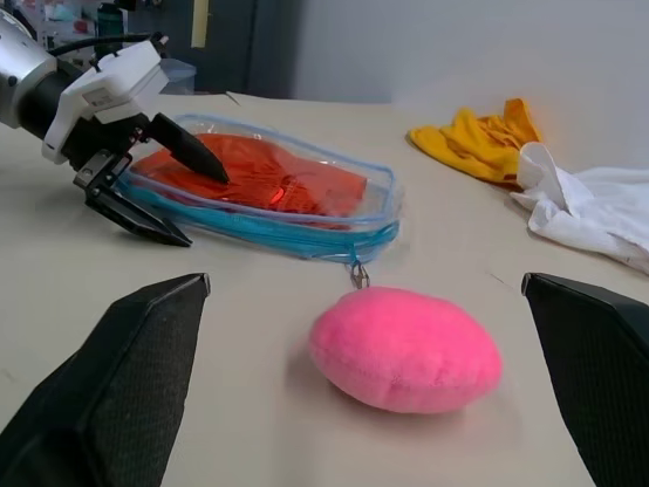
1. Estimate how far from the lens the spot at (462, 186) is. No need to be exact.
The camera is 25 inches from the spot at (462, 186).
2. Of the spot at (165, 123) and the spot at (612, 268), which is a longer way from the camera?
The farther one is the spot at (612, 268).
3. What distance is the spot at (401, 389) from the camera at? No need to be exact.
Depth: 8 inches.
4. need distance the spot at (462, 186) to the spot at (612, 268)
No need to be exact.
Close to 8 inches.
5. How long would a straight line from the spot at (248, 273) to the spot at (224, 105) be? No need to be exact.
20 inches
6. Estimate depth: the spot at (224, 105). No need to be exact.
Estimated at 30 inches.
